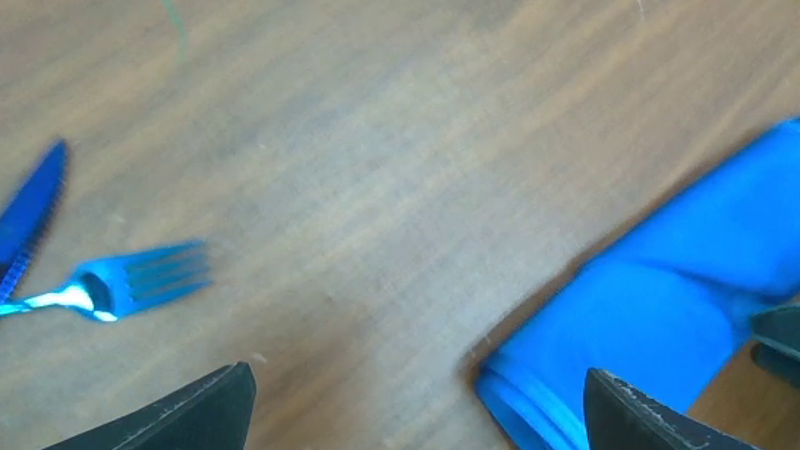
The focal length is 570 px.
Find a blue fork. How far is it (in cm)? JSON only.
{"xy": [107, 289], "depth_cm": 22.3}
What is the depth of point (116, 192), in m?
0.229
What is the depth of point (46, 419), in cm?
21.8
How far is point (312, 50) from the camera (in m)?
0.256
